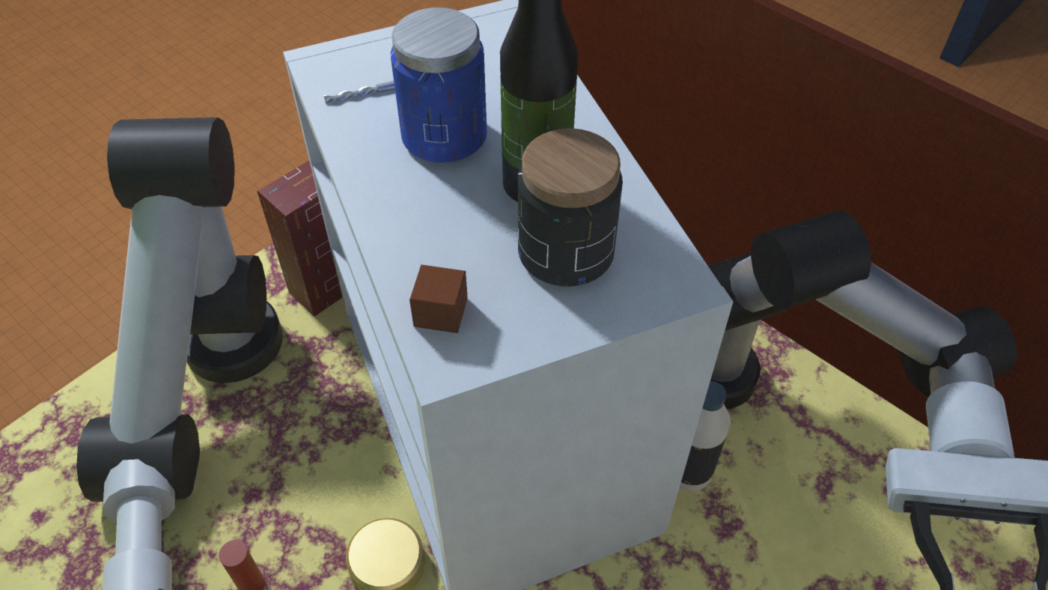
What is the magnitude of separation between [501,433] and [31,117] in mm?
2335

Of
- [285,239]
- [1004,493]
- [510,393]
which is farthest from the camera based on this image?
[285,239]

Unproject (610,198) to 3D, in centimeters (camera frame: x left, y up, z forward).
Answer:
(-6.4, 7.1, 69.0)

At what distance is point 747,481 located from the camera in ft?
3.694

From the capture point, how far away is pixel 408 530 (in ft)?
3.443

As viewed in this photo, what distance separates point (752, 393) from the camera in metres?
1.196

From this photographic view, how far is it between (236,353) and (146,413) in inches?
6.61

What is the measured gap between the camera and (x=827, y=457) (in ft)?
3.762

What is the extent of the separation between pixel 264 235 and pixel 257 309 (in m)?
1.196

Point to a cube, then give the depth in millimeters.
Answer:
[439,299], 699 millimeters

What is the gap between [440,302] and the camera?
0.697 meters

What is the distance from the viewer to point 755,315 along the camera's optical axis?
105.0cm

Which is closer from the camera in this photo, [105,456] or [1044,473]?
[1044,473]

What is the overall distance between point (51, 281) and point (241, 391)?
4.188 ft

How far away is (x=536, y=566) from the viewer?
1.007 meters

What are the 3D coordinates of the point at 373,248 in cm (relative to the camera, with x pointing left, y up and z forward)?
(12.4, 3.9, 77.7)

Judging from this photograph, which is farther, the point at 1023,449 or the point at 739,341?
the point at 1023,449

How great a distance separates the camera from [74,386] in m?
1.207
